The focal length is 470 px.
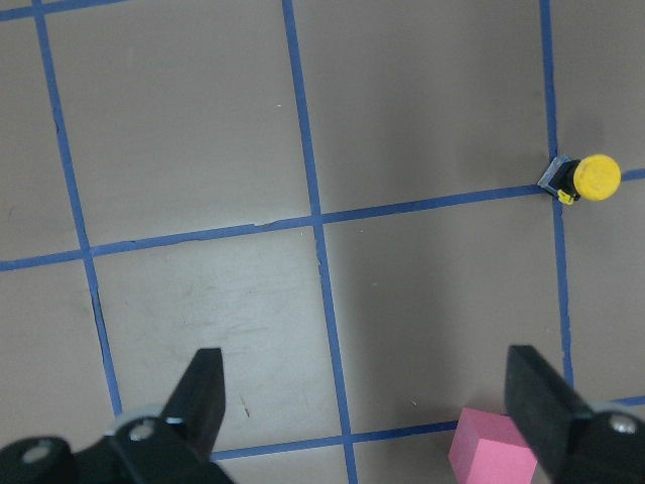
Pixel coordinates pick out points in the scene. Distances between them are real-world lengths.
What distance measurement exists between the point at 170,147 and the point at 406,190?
238mm

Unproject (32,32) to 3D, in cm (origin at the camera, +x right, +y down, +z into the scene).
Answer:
(-28.8, -20.1, 45.3)

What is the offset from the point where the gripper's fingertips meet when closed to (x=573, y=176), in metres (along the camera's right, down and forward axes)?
(0.198, -0.093, 0.246)

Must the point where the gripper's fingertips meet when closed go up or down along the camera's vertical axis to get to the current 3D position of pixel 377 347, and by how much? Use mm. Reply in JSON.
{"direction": "down", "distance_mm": 73}

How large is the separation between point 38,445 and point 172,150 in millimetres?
409

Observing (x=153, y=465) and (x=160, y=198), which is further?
(x=160, y=198)

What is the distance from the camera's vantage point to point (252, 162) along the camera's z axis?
468 millimetres

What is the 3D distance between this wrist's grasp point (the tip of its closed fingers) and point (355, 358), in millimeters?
347

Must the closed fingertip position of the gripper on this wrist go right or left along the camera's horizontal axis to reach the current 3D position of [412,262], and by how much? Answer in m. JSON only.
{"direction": "right", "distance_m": 0.072}

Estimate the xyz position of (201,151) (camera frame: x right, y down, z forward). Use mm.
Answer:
(-129, -88, 467)

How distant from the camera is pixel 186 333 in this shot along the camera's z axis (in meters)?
0.493

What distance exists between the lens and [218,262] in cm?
48.2

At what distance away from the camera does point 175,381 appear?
0.501 meters

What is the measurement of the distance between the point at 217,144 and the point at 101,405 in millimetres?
306

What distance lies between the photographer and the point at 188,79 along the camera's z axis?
1.501 ft

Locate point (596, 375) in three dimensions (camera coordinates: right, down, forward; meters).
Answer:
(0.279, 0.143, 0.495)

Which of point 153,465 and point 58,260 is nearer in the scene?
point 153,465

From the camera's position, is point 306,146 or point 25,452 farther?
point 306,146

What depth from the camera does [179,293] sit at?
1.599ft

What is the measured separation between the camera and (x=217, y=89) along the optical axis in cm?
45.9

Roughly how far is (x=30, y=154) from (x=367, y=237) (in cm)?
34.7

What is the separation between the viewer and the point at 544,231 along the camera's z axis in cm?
47.4

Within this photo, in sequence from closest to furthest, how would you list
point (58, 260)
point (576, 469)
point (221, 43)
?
1. point (576, 469)
2. point (221, 43)
3. point (58, 260)

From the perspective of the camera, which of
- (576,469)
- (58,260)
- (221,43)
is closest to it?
(576,469)

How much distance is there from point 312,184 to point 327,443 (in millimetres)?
278

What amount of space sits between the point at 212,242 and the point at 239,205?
0.048 m

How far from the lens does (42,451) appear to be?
91mm
